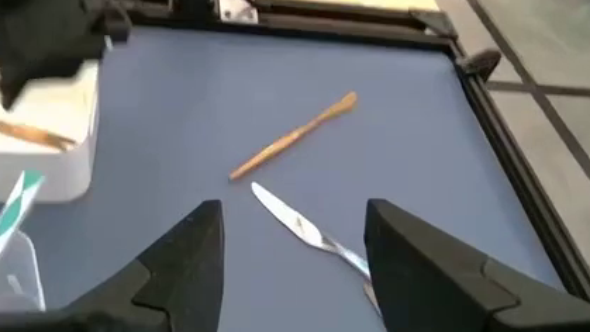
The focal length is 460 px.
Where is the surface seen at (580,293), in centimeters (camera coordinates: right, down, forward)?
(26.8, 12.0, 46.3)

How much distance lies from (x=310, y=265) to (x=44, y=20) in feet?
0.964

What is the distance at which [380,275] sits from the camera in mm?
98

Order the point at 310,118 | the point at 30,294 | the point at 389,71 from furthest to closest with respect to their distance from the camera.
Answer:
the point at 389,71 > the point at 310,118 > the point at 30,294

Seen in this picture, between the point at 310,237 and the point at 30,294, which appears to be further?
the point at 310,237

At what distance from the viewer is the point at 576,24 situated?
9.459ft

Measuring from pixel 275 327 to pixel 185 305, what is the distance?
337 mm

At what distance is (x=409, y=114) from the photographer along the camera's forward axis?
589mm

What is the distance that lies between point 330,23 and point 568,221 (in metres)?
1.568

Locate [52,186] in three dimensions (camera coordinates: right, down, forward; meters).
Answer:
(-0.210, 0.018, 0.378)

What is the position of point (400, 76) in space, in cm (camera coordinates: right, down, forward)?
(14.1, -12.2, 63.5)

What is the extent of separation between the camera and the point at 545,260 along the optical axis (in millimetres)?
492

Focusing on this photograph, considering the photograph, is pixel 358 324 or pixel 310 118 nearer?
pixel 358 324

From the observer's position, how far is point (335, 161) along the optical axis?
511mm

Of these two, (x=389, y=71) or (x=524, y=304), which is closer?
(x=524, y=304)

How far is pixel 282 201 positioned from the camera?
0.461 meters

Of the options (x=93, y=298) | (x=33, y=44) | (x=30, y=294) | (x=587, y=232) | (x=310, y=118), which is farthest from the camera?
(x=587, y=232)

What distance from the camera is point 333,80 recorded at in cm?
59.9

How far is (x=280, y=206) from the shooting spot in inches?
17.99

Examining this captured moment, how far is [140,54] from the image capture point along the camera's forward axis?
55.1 cm

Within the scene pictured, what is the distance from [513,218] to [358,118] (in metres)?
0.199

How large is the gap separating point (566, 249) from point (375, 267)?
466 mm

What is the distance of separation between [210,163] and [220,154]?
0.057ft
